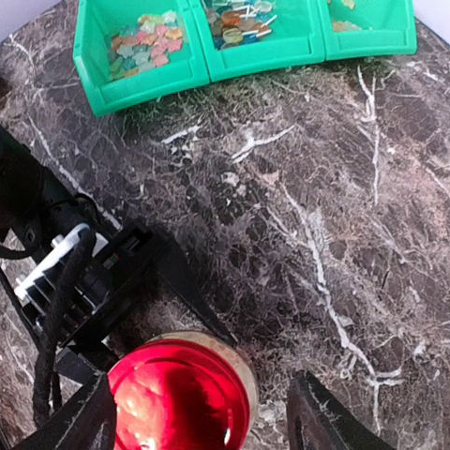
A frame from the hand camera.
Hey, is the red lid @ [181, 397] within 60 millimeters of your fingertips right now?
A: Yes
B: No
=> A
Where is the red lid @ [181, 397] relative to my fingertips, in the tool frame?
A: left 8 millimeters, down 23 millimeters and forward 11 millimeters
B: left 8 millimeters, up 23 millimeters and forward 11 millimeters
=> A
